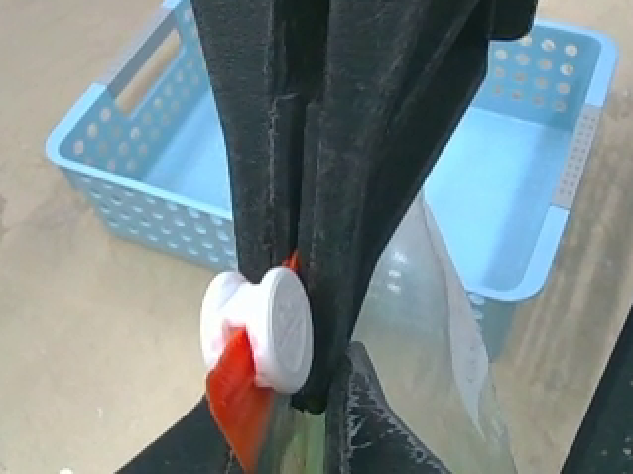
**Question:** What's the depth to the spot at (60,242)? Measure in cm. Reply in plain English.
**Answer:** From where the picture was taken, the spot at (60,242) is about 52.0 centimeters away.

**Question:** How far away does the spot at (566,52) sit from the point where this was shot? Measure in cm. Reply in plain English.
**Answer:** The depth of the spot at (566,52) is 48.1 centimeters.

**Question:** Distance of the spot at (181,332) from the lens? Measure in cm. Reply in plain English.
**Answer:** Measured from the camera, the spot at (181,332) is 46.9 centimeters away.

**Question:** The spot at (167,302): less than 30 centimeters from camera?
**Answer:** no

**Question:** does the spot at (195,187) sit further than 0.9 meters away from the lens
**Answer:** no

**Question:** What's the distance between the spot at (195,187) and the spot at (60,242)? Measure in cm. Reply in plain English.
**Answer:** The spot at (60,242) lies at a distance from the spot at (195,187) of about 9.6 centimeters.

